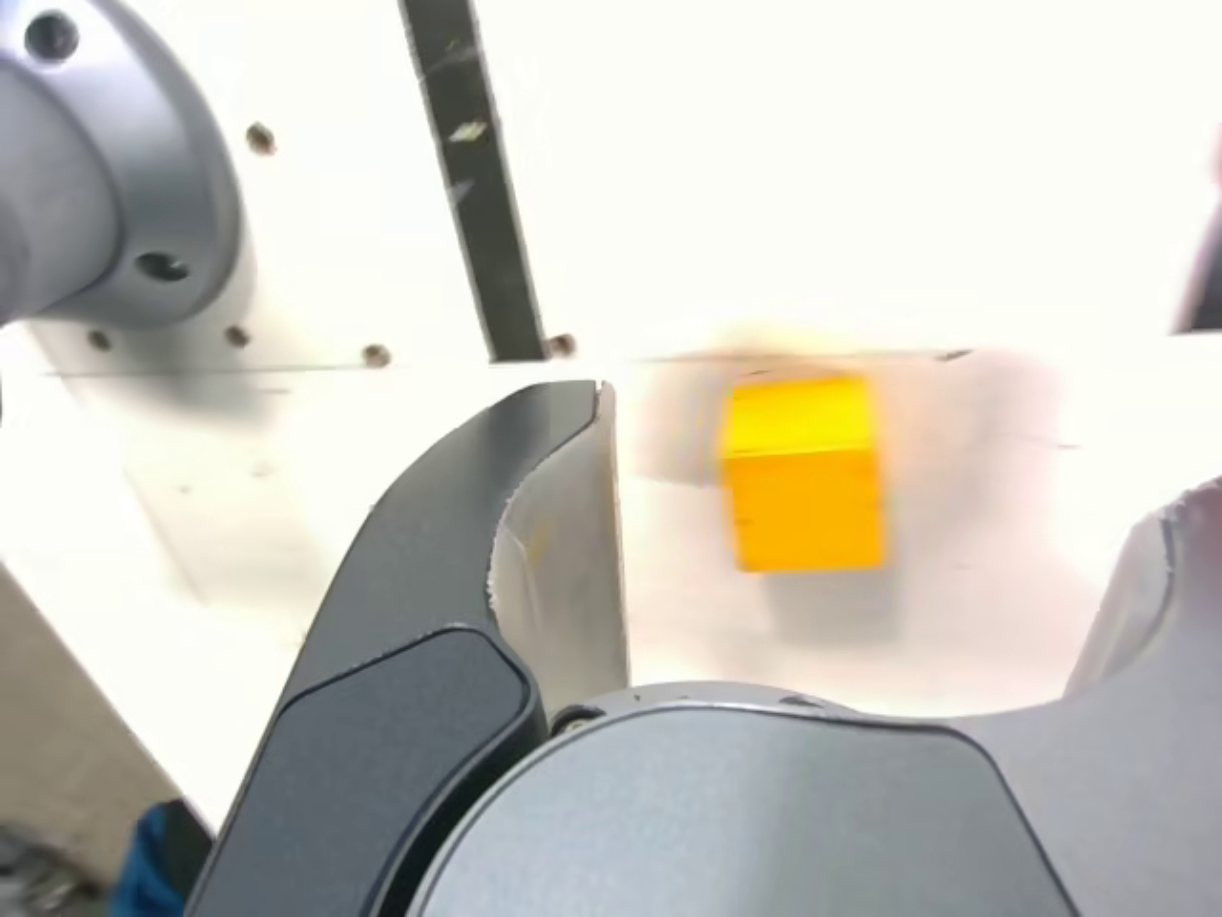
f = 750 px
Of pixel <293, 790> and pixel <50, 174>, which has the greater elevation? Pixel <293, 790>
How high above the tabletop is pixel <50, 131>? ~1.3 inches
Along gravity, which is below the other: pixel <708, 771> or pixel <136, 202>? Pixel <136, 202>
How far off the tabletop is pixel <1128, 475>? ~0.0 inches
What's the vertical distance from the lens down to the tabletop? ~7.9 inches
